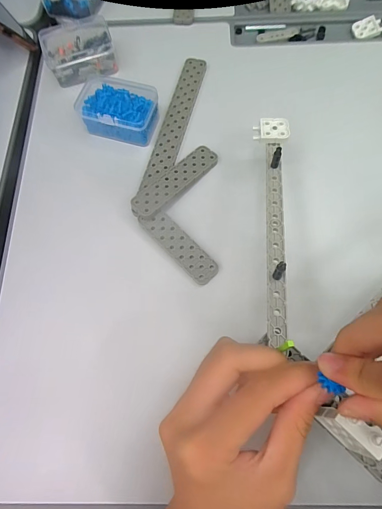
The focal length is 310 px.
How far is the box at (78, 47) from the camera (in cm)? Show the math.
Edge pixels: (44, 59), (112, 40)
Real size ≈ 8.0 cm
Size in the image = √((112 - 44)² + (59 - 40)²) = 71 px
Depth = focal length · real size / size in the image = 310 · 8.0 / 71 = 34.9 cm
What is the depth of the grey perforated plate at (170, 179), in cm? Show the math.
Edge pixels: (133, 213), (214, 153)
Real size ≈ 9.8 cm
Size in the image = √((214 - 133)² + (213 - 153)²) = 101 px
Depth = focal length · real size / size in the image = 310 · 9.8 / 101 = 30.1 cm
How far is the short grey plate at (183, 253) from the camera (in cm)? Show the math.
Edge pixels: (139, 217), (205, 284)
Real size ≈ 8.5 cm
Size in the image = √((205 - 139)² + (284 - 217)²) = 94 px
Depth = focal length · real size / size in the image = 310 · 8.5 / 94 = 28.0 cm
